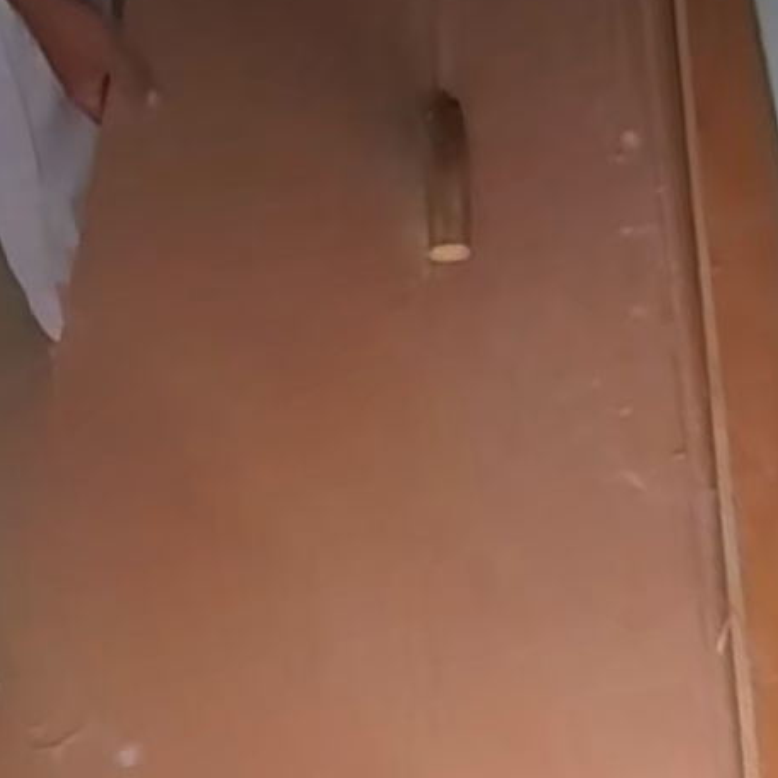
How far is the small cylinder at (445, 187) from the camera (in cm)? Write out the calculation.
Endpoints: (443, 89), (449, 264)
True size: about 11.6 cm
Size in the image = sqrt((449 - 443)^2 + (264 - 89)^2) = 175 px
Focal length: about 1100 px
Depth = focal length * true size / size in the image = 1100 * 11.6 / 175 = 72.9 cm
